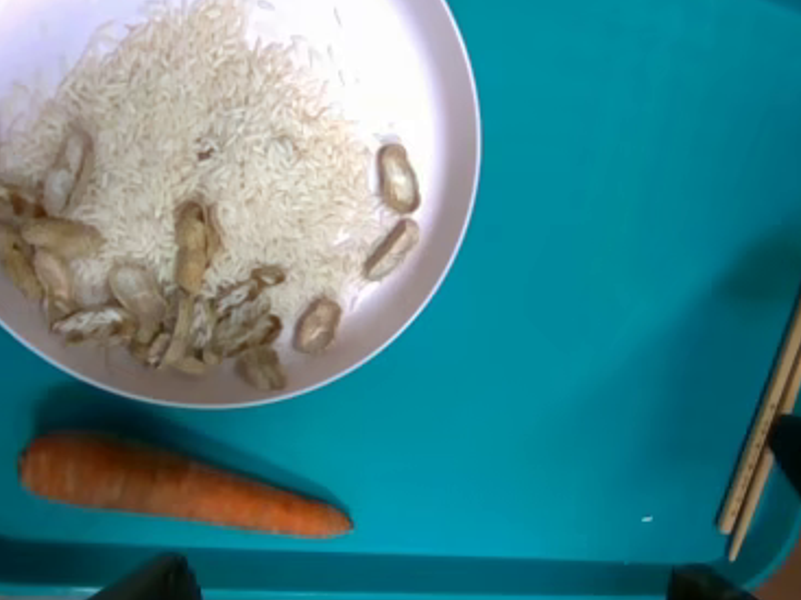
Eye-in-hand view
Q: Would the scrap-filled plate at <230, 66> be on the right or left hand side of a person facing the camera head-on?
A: Right.
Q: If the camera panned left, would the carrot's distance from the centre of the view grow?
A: No.
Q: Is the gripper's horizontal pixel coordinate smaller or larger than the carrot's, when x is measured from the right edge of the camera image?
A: Smaller.
